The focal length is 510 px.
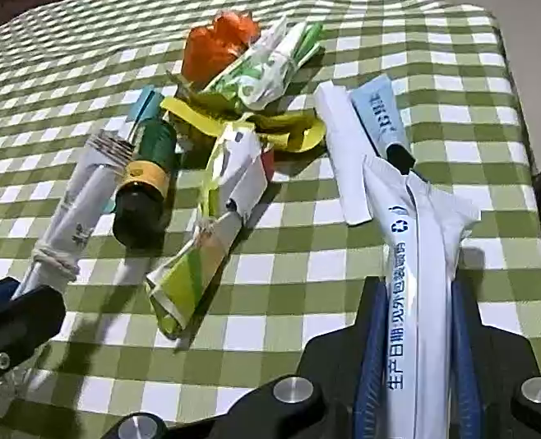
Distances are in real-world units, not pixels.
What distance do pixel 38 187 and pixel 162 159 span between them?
0.337 ft

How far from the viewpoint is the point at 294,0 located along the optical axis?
408mm

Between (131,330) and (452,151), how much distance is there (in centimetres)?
14.9

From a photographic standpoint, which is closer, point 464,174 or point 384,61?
point 464,174

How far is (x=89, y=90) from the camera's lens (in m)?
0.346

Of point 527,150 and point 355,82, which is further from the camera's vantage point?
point 355,82

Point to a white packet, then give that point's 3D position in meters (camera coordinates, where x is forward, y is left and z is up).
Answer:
[416,288], at (0.111, -0.032, -0.016)

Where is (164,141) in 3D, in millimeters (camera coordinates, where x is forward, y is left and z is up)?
(231, 50, 34)

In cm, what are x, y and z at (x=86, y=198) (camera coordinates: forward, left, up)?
(17.8, 6.8, 0.6)

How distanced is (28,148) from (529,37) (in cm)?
146.8

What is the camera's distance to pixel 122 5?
53.2cm

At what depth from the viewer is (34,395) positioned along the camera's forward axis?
0.572 feet

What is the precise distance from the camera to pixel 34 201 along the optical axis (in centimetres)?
26.5

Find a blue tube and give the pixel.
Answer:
[375, 124]

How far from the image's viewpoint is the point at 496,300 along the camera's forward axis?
148 millimetres

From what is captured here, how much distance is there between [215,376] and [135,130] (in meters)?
0.151

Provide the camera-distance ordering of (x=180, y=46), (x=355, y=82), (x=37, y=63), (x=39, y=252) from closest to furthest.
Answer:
(x=39, y=252)
(x=355, y=82)
(x=180, y=46)
(x=37, y=63)

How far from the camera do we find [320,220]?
200 millimetres

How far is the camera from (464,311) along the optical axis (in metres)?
0.100
